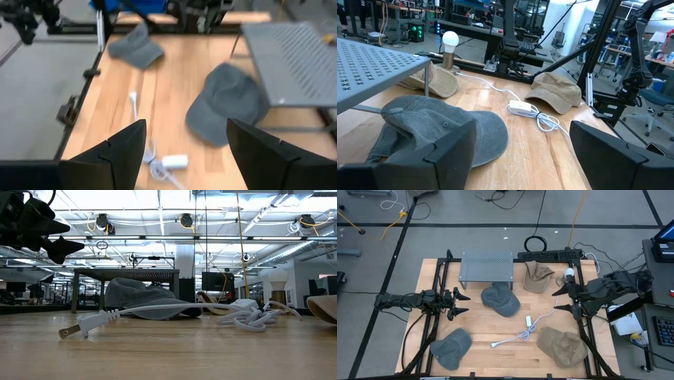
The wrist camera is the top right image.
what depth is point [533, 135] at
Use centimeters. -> 41 centimeters
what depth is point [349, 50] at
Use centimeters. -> 26 centimeters
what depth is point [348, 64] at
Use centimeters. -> 22 centimeters
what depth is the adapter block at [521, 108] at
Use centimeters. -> 46 centimeters
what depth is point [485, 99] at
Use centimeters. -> 54 centimeters
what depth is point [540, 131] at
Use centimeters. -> 43 centimeters
